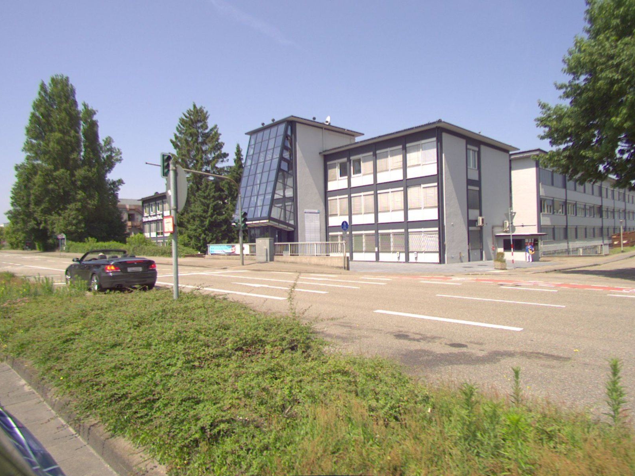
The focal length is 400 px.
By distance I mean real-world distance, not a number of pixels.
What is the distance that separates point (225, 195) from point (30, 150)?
47.1 meters

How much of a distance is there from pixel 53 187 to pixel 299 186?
57533 millimetres

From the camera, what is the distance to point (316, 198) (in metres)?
39.9

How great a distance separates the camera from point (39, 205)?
74.0 m

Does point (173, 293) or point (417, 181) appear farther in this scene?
point (417, 181)

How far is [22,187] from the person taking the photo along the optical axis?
237ft

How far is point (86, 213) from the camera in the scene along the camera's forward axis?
74.5m

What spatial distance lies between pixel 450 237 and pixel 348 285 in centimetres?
1949

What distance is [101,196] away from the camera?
79.3 metres

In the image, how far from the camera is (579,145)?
18565 mm

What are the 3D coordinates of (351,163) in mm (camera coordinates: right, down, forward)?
(3305, -7033, 38170)

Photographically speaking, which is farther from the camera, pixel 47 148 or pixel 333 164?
pixel 47 148

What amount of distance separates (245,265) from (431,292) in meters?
17.4

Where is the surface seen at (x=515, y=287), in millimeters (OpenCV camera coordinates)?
(6752, 1635, 13233)

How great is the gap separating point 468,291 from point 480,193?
25887mm

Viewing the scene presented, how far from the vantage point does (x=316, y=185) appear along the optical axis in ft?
131

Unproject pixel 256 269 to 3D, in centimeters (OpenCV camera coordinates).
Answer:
(-352, 182, 2331)

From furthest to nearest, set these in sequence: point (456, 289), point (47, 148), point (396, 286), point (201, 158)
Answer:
point (47, 148) > point (201, 158) > point (396, 286) > point (456, 289)

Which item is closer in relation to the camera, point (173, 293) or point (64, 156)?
point (173, 293)

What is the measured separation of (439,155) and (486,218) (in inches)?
363

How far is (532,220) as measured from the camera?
4645cm

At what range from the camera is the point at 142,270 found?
1251 cm

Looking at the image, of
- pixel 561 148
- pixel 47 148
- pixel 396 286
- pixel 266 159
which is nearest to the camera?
pixel 396 286
